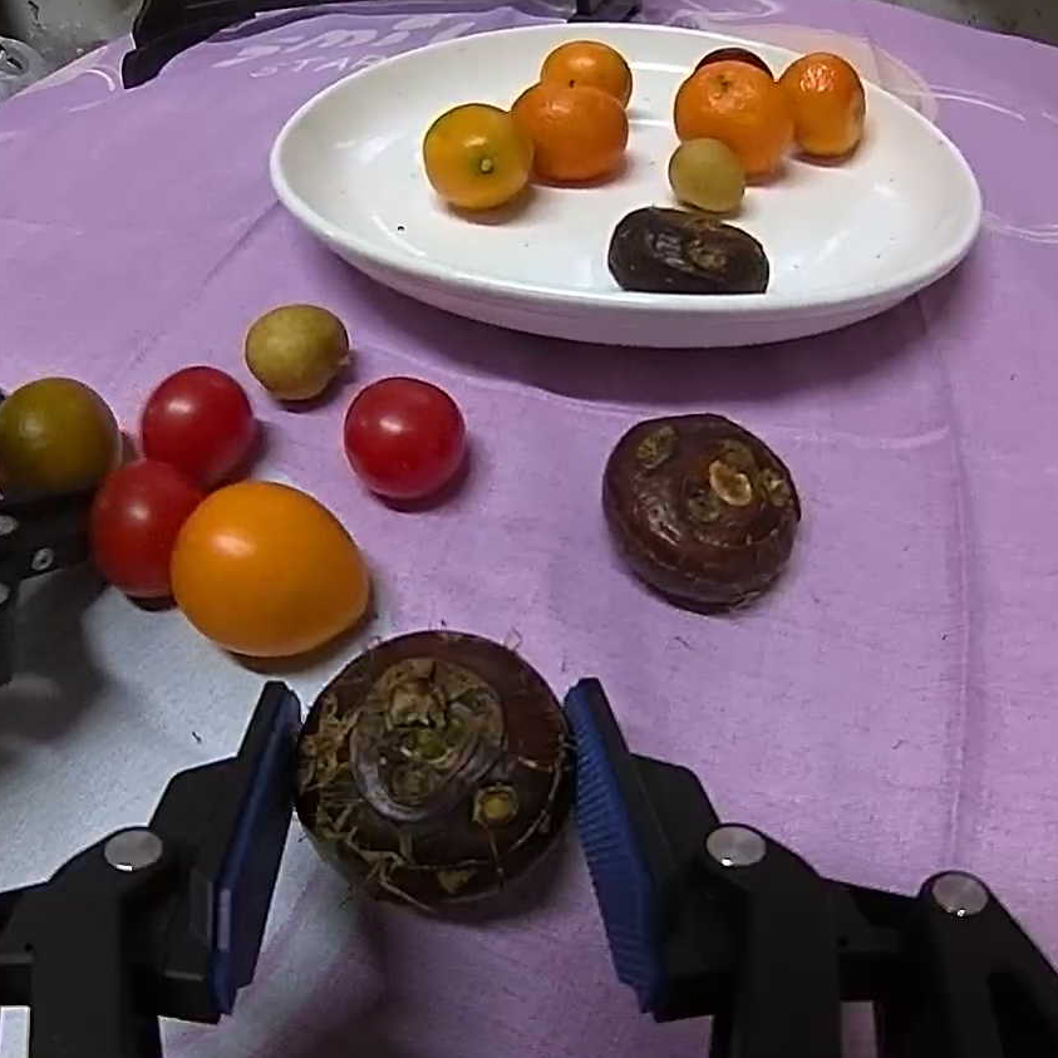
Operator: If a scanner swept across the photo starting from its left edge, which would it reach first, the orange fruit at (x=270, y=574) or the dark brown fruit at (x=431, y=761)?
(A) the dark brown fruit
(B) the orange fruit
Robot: B
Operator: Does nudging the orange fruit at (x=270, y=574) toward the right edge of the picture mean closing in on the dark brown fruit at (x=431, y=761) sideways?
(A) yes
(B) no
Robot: A
